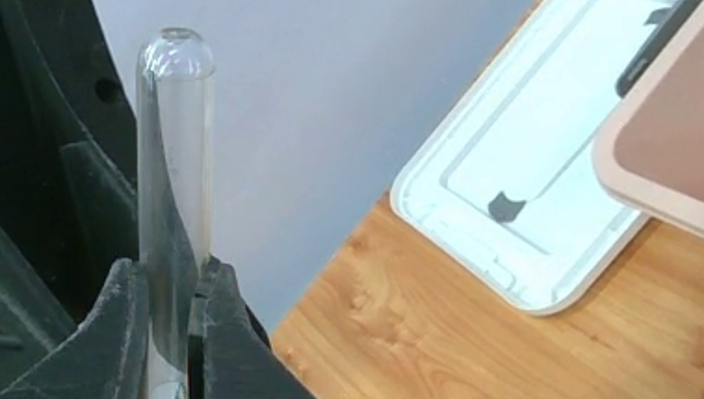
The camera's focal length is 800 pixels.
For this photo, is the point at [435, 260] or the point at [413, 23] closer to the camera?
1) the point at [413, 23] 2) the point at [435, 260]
2
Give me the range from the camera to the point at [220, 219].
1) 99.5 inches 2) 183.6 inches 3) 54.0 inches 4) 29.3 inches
4
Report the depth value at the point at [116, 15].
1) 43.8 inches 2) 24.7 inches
2
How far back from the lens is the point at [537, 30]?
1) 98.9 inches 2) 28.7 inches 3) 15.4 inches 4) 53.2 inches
2
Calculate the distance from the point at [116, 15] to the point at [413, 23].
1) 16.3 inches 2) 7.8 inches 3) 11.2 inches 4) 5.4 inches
3
